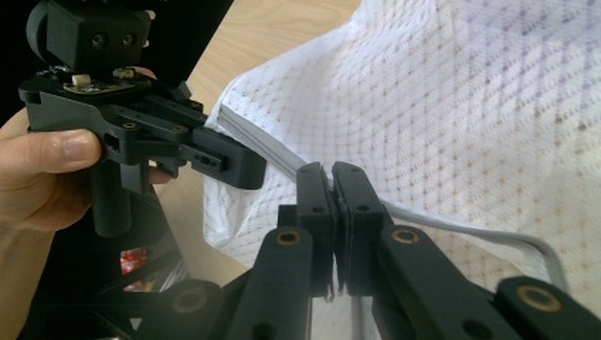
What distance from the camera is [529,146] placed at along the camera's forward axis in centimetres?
12.8

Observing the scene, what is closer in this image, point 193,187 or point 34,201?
point 34,201

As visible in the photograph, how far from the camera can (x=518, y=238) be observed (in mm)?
127

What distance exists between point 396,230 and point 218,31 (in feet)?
1.35

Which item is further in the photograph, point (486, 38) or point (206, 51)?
point (206, 51)

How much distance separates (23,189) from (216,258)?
154mm

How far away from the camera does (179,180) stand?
356mm

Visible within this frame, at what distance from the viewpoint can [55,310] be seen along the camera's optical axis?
1.09 meters

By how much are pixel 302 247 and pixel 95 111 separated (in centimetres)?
10.6

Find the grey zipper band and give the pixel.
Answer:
(262, 142)

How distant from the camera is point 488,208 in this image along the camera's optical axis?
0.454ft

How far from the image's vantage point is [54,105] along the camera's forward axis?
0.12 m

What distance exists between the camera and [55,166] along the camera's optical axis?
0.12 metres

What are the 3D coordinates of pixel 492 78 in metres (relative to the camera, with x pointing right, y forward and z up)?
(0.088, 0.140, 0.042)

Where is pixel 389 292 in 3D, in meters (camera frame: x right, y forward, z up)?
(0.020, 0.070, -0.028)

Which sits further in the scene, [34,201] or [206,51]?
[206,51]

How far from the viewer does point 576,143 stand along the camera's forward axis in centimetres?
11.7

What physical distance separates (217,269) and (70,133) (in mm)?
179
